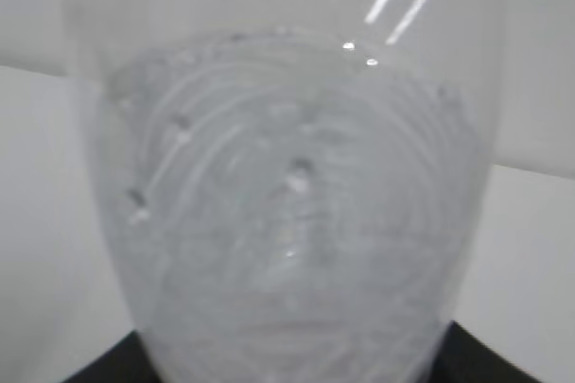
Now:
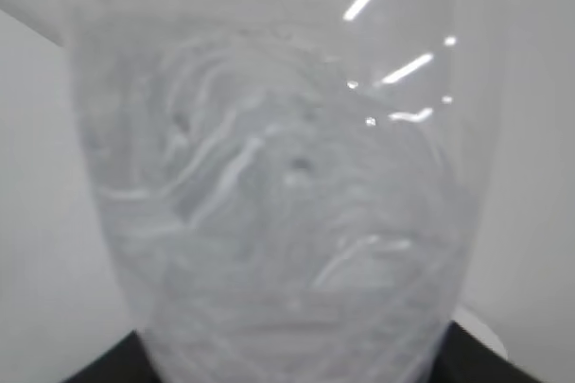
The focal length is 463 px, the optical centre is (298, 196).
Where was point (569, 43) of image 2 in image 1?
out of view
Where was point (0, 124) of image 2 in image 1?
[53, 172]
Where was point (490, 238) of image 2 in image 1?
[571, 98]
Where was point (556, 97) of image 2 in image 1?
out of view
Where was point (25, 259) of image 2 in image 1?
[112, 281]
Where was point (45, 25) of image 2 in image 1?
[62, 68]
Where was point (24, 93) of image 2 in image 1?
[64, 137]
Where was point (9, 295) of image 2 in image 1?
[108, 316]
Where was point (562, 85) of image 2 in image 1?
out of view
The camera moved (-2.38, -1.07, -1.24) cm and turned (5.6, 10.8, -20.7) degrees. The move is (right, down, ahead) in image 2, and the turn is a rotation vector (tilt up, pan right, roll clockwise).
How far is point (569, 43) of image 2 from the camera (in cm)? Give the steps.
Same point in image 1: out of view, so can't triangulate
Depth ≈ 36.6 cm
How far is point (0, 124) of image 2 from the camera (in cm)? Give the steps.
Same point in image 1: (53, 172)
Lens distortion: small
With the camera's turn undone = (53, 172) rotated by (-5.6, -10.8, 20.7) degrees = (-47, 104)
Disparity in x = -47 - 0 = -47 px
Pixels from centre = -47 - 298 = -345 px
Depth = (focal length * move right - pixels from centre * move ahead) / disparity = (463 * (-2.38) - (-345) * (-1.24)) / (-47) = (-1101.94 - 427.8) / (-47) = -1529.74 / (-47) = 32.5 cm
